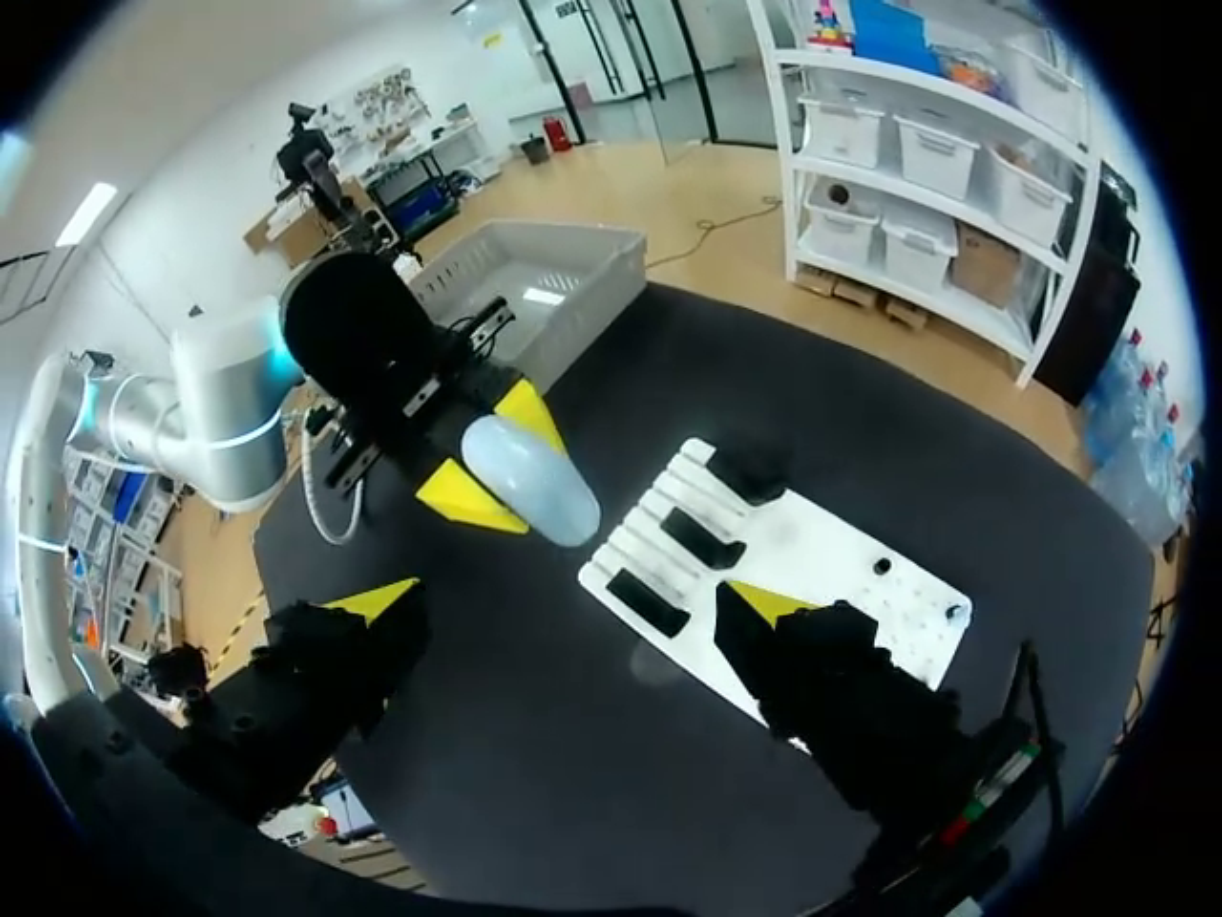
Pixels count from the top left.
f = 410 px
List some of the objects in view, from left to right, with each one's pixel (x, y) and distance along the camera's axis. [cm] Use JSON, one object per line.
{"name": "red fire extinguisher", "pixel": [554, 128], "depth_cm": 321.6}
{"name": "white storage box", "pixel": [562, 285], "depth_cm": 55.5}
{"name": "white plastic board", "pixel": [799, 549], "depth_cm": 26.4}
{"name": "white storage box", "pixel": [844, 218], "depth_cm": 103.1}
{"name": "cardboard box", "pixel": [860, 295], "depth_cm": 124.9}
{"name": "cardboard box", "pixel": [904, 312], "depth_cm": 112.8}

